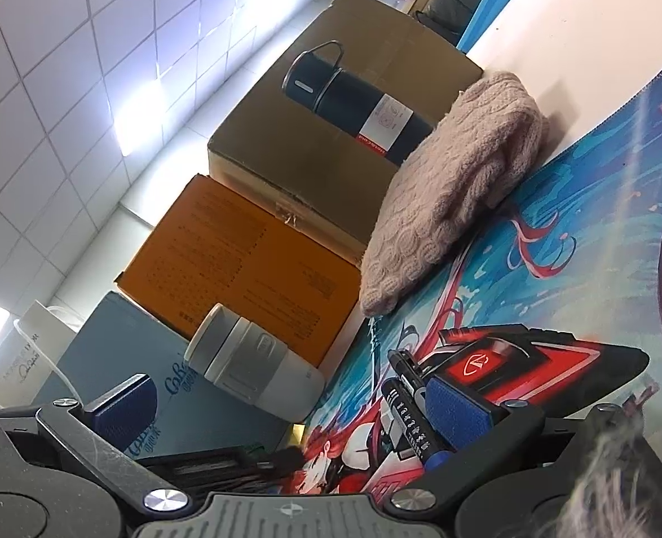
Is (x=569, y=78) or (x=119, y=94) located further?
(x=119, y=94)

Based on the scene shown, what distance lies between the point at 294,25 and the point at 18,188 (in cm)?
426.5

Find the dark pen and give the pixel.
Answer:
(407, 411)

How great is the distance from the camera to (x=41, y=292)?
3.27 metres

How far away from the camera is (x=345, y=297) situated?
0.57 metres

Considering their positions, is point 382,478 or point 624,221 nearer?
point 624,221

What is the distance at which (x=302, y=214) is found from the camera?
550 millimetres

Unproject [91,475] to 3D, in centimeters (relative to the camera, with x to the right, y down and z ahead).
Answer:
(-4.0, 3.5, 5.7)

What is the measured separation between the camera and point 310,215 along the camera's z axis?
54.2cm

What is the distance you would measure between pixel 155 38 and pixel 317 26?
9.666ft

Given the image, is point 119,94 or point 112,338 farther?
point 119,94

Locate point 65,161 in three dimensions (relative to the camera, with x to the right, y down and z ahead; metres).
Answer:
(-1.966, -0.832, 2.635)

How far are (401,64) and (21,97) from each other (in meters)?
2.32

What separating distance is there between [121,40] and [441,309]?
3.08 m

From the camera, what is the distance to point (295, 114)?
54.3 cm

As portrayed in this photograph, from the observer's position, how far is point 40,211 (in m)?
2.65

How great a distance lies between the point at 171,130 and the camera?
4.11 metres

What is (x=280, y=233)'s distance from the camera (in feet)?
1.86
